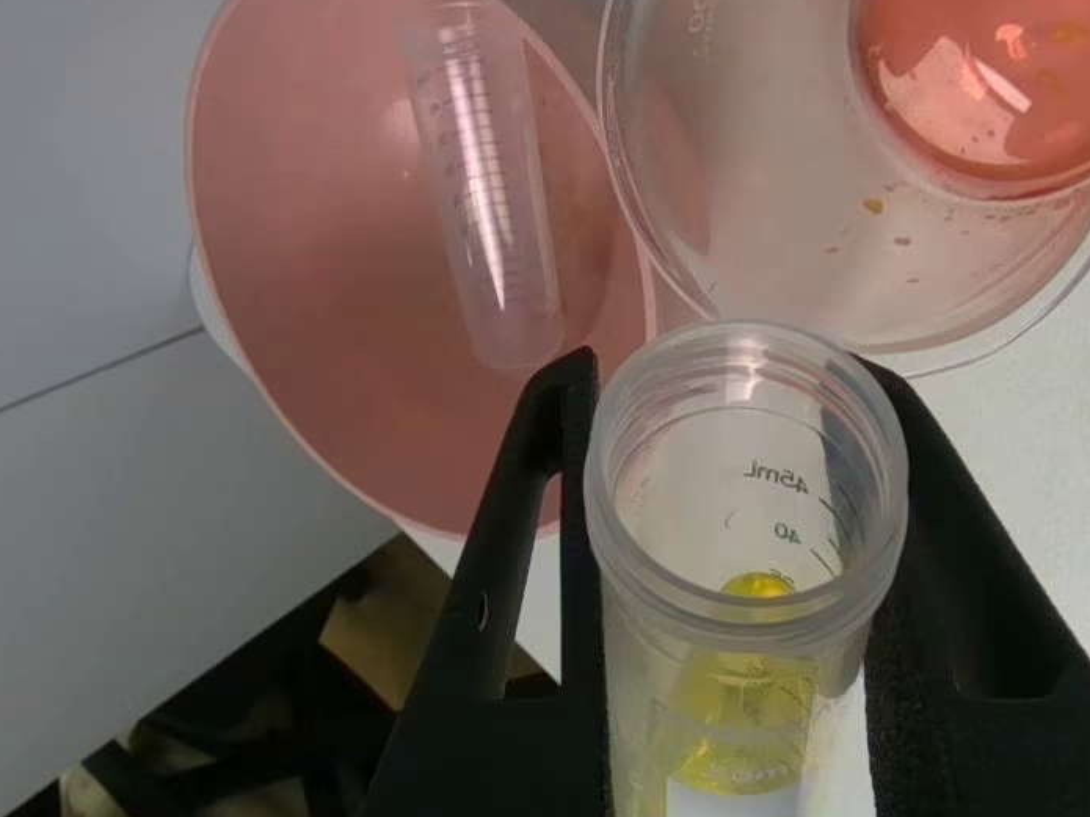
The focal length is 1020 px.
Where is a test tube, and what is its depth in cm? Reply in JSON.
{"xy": [465, 36], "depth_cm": 24.6}
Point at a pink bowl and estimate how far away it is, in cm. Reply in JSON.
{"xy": [311, 201], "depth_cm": 29.9}
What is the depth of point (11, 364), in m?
0.37
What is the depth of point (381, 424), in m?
0.30
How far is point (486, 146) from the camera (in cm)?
25.9
